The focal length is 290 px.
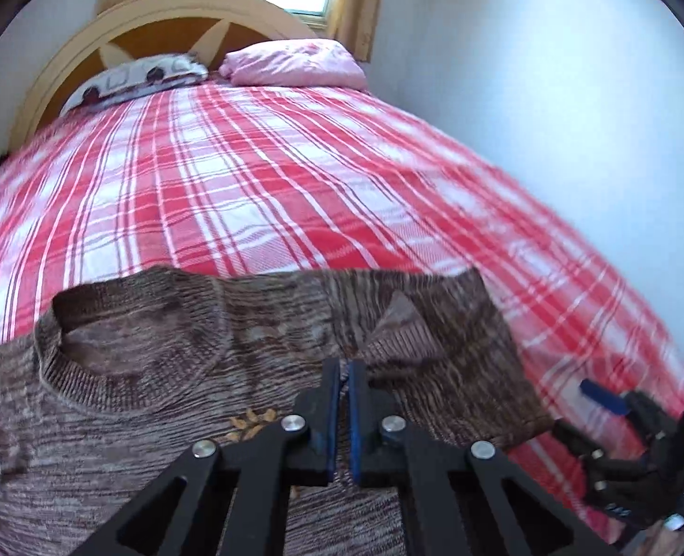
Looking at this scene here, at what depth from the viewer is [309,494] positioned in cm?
13.4

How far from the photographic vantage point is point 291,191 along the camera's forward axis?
0.355m

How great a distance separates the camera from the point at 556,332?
0.263 m

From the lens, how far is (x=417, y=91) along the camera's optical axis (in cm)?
159.3

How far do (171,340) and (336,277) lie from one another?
142 millimetres

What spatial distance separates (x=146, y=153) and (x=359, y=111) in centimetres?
56.4

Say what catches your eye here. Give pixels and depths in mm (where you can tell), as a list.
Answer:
- brown knitted sweater (164, 420): 146 mm
- pale wall (563, 115)

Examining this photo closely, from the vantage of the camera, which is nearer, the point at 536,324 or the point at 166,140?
the point at 536,324

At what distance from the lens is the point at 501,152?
124.9 centimetres

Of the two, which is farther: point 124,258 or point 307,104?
point 307,104

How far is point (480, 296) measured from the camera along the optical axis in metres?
0.250

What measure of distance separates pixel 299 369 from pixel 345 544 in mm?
121

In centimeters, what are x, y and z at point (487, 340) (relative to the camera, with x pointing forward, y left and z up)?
(21.5, -12.1, -5.1)

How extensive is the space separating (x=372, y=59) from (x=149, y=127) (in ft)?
4.832

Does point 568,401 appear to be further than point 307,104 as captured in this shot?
No

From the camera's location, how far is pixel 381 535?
0.120 metres

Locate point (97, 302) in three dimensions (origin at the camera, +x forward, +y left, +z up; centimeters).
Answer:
(18.3, 21.2, -1.7)

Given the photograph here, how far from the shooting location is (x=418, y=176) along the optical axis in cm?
46.7
